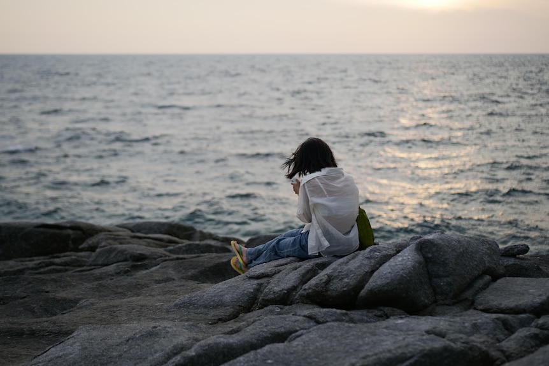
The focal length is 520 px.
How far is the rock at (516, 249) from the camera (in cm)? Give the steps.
Edge pixels: (500, 253), (529, 248)
Physical span ≈ 35.6 cm
Span in pixels = √((529 − 500)² + (253 − 248)²) = 29 px
Distance from the camera = focal length × physical span / span in pixels = 520 × 35.6 / 29 = 638.3 cm
